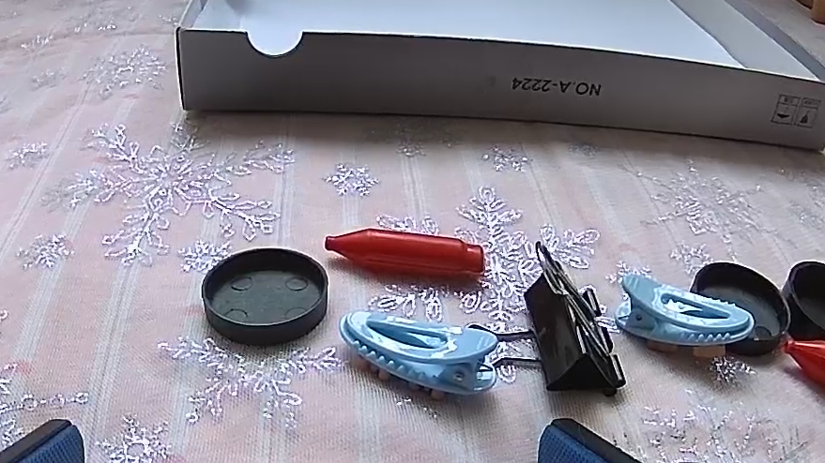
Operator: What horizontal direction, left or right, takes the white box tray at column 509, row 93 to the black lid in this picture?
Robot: left
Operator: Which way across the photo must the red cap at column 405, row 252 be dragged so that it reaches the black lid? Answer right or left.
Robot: left
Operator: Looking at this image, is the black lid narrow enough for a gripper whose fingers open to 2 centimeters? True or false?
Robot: False
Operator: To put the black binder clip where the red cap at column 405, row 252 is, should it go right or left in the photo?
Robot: left
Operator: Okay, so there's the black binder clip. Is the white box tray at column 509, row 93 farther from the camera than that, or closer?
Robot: farther
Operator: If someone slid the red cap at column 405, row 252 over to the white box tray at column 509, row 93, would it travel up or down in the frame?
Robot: up
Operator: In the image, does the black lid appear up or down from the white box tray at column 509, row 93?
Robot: down
